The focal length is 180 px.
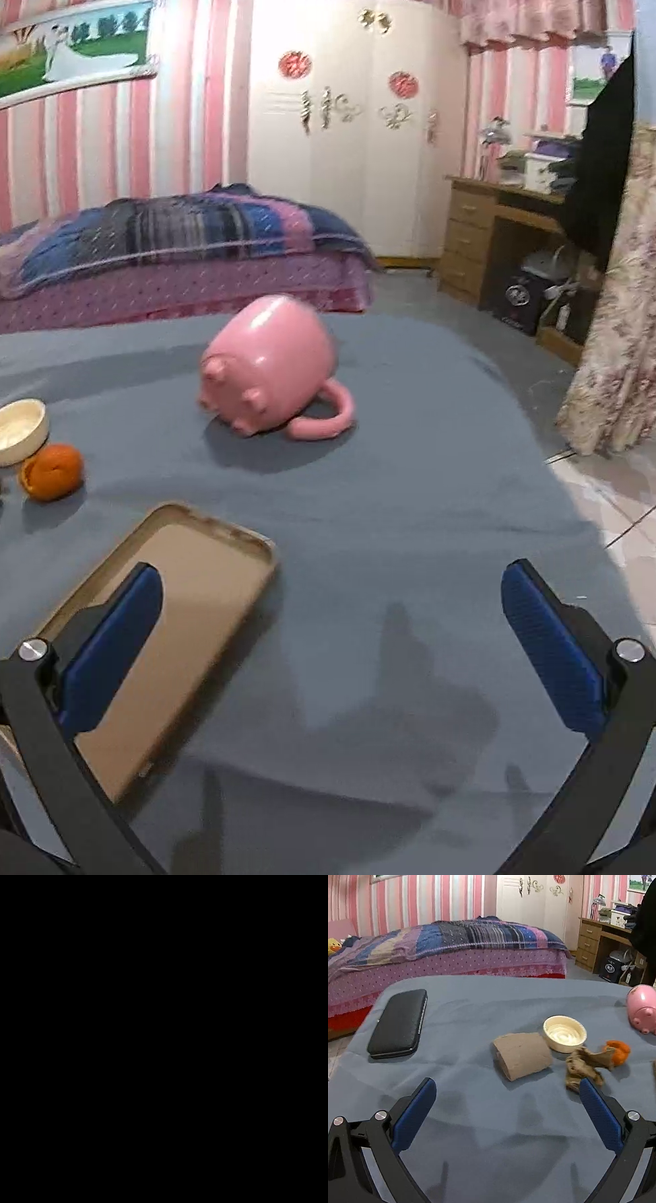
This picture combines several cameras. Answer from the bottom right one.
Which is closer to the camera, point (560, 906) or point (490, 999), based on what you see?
point (490, 999)

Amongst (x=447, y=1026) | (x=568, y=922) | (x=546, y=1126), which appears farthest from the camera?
(x=568, y=922)

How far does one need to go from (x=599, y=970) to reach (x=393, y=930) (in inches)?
123.79

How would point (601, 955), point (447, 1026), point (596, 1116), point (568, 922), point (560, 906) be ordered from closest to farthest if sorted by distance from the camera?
point (596, 1116)
point (447, 1026)
point (601, 955)
point (560, 906)
point (568, 922)

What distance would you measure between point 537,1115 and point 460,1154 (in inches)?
3.15

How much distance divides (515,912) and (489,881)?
0.755 meters

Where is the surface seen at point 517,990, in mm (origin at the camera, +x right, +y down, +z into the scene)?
(48, -92, 323)

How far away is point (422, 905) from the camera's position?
6.508 feet

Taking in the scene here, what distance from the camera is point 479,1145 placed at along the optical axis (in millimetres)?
132

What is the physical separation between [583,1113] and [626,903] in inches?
102.08

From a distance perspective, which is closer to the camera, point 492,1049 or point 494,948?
point 492,1049

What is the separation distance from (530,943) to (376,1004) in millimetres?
991

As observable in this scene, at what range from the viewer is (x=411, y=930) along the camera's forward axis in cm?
142.8

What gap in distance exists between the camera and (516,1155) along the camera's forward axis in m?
0.124

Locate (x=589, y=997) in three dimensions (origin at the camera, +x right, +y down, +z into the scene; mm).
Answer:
(193, -81, 305)

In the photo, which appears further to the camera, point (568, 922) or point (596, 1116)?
point (568, 922)

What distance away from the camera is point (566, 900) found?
6.522ft

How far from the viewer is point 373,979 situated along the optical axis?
32.10 inches

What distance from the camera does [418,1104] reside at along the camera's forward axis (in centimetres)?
8.4

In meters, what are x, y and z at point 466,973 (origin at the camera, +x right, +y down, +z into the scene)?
(-0.160, -0.386, 0.995)

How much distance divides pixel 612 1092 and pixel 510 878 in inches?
105.12

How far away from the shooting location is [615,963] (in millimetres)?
1619

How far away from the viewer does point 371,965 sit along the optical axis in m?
0.765
